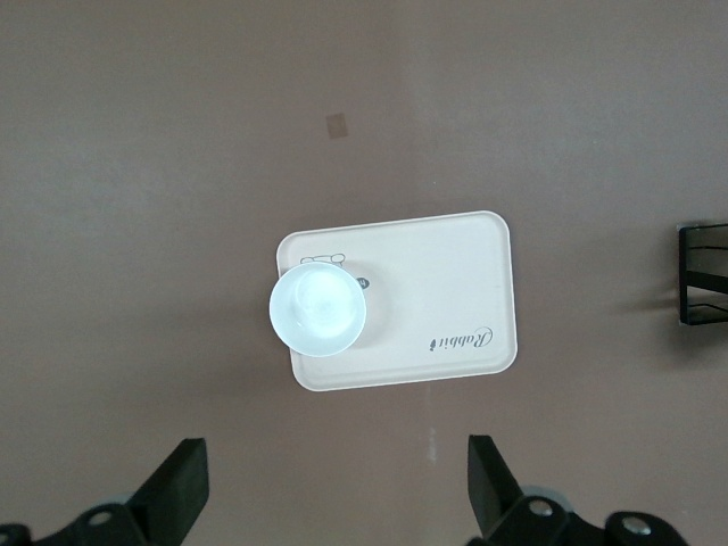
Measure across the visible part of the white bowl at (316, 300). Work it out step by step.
Real size ≈ 11.9 cm
Opposite edges: (270, 309), (365, 309)
Size in the image = 365 − 270 = 95 px
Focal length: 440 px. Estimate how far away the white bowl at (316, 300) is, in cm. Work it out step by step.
Distance from the camera = focal length × real size ÷ size in the image = 440 × 11.9 ÷ 95 = 55.1 cm
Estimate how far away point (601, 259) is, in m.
0.58
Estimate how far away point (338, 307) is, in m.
0.58
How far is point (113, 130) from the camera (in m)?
0.57
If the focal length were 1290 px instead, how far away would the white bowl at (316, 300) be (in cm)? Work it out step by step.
Distance from the camera = focal length × real size ÷ size in the image = 1290 × 11.9 ÷ 95 = 161.6 cm
